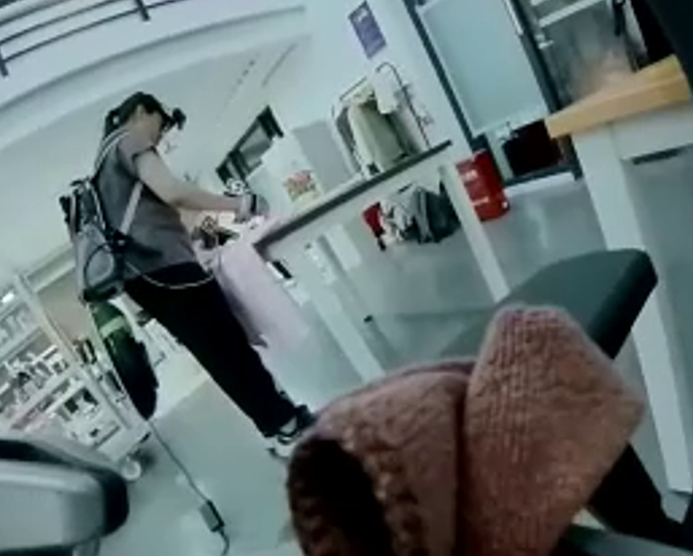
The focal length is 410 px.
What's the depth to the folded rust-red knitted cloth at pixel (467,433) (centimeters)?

8 cm

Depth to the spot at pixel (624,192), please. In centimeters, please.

40 cm

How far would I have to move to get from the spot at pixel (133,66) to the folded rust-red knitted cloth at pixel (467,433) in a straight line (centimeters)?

390 cm

